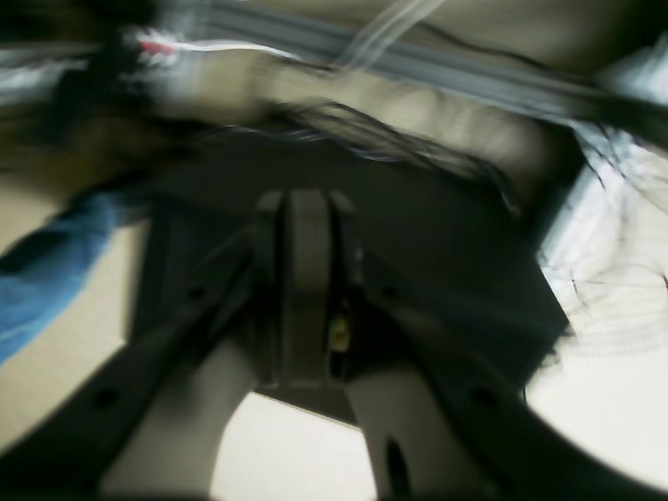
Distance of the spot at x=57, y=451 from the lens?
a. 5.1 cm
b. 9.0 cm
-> a. 5.1 cm
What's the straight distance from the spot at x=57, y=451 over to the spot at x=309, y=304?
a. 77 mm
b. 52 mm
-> b. 52 mm
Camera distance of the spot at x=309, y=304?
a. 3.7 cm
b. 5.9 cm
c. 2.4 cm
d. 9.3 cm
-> d. 9.3 cm
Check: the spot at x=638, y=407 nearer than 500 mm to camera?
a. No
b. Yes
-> a. No
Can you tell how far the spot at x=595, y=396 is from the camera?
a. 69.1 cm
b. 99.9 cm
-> a. 69.1 cm
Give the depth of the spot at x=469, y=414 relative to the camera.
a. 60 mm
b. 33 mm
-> a. 60 mm
